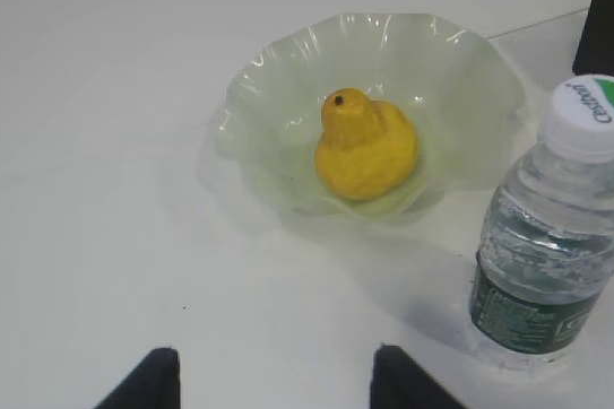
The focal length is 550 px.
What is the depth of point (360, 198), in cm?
40.2
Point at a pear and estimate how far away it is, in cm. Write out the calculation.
Location: (364, 146)
Opposite edges: (358, 201), (375, 101)
Apparent size = √((375 - 358)² + (201 - 101)²) = 101 px
Physical size ≈ 7.0 cm
Depth = focal length · physical size / apparent size = 550 · 7.0 / 101 = 38.1 cm
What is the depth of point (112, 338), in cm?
39.4
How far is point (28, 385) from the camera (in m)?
0.386
